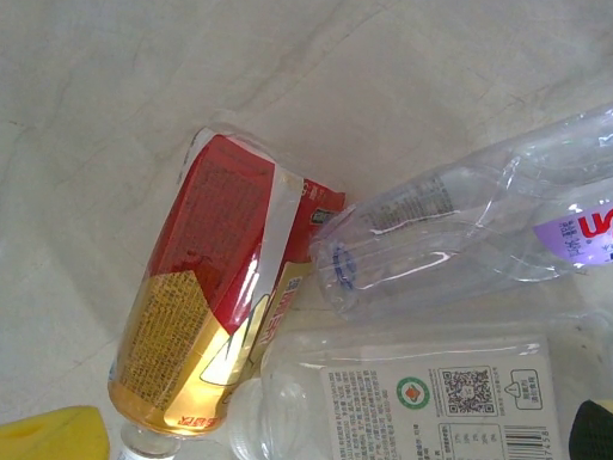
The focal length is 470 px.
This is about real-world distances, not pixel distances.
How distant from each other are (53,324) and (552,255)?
0.331m

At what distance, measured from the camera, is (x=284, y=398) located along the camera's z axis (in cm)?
19.7

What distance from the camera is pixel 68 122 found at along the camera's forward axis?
13.60 inches

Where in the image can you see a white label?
[433, 441]

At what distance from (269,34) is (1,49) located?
9.86 inches

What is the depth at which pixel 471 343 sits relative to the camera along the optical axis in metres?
0.162

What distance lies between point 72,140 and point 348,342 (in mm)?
263

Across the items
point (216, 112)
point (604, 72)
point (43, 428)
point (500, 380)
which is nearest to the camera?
point (43, 428)

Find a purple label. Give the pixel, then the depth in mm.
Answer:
(576, 240), 147 mm

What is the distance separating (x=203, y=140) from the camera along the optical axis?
0.203 metres

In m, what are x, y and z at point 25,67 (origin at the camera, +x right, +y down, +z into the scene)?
(-0.213, -0.123, 0.371)

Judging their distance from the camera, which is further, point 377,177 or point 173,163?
point 173,163

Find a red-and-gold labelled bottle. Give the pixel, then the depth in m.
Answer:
(212,322), 0.202 m

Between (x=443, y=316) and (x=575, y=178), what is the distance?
0.088 metres

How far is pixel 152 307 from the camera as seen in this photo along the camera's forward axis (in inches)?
8.32

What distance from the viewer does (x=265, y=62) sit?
270 mm

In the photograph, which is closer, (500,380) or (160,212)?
(500,380)

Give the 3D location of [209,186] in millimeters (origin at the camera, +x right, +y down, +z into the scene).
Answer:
(-40, -18, 200)

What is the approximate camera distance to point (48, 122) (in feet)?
1.168

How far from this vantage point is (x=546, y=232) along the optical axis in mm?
151
